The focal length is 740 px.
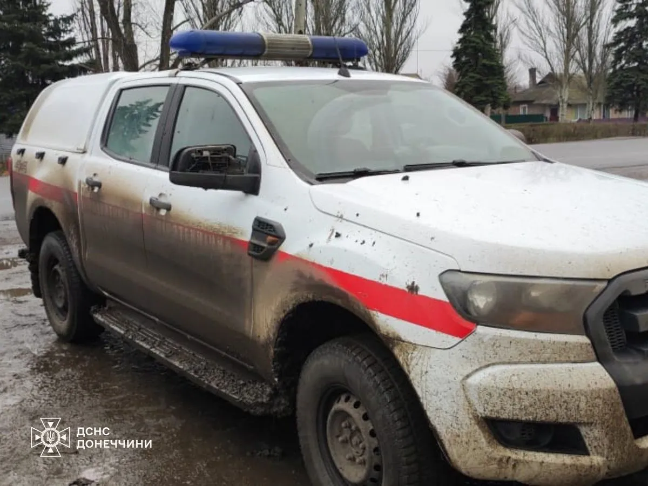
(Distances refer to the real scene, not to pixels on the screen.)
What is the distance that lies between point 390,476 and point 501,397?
0.55 m

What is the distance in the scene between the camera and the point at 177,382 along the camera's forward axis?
15.5ft

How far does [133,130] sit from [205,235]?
1.35 m

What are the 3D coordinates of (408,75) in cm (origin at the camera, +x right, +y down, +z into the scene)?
(55, -109, 481)

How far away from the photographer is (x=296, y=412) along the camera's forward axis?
10.8 ft

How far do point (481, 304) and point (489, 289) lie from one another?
0.17ft

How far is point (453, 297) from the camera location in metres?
2.42

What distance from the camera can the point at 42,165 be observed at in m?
5.49

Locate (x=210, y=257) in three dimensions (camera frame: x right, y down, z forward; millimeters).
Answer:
(-548, 69, 3551)

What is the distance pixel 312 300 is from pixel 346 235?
0.32m

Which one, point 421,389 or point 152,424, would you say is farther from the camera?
point 152,424

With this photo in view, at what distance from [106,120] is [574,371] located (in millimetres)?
3655

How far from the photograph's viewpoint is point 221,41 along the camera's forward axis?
4.62 meters

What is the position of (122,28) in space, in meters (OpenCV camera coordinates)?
(-5.96, -6.35, 21.77)

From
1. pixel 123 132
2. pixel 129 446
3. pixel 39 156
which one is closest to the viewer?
pixel 129 446

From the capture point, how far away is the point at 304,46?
16.3ft

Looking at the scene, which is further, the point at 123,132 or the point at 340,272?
the point at 123,132

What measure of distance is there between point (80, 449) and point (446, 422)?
2.21m

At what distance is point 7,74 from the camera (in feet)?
99.7

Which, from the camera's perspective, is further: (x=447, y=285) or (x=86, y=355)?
(x=86, y=355)

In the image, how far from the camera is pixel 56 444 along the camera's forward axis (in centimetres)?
387

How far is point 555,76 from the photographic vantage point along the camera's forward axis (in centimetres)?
5631

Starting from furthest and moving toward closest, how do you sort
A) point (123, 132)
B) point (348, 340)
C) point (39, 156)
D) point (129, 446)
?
point (39, 156)
point (123, 132)
point (129, 446)
point (348, 340)
